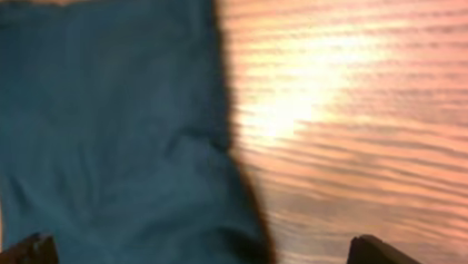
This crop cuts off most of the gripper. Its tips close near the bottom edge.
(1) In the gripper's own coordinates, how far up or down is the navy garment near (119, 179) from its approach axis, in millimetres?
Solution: 58 millimeters down
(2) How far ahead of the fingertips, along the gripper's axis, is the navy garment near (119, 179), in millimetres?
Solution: approximately 122 millimeters
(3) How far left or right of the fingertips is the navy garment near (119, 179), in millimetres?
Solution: 53 millimeters to the left
